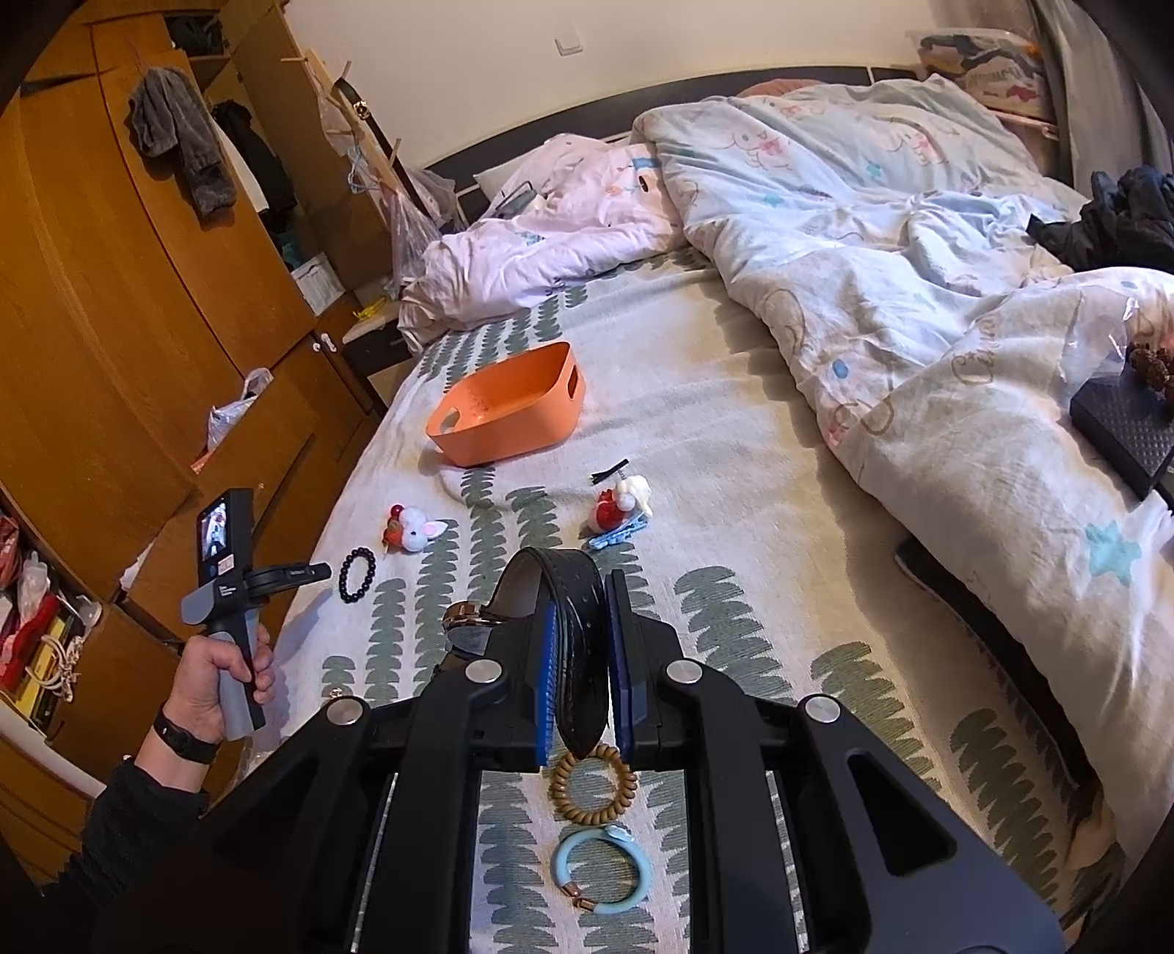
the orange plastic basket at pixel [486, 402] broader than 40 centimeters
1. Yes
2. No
2

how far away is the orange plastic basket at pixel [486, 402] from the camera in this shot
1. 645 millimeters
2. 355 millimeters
1

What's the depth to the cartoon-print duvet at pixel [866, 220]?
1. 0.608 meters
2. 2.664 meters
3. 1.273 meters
1

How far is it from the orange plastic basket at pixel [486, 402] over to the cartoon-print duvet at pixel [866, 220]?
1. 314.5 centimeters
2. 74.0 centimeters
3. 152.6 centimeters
2

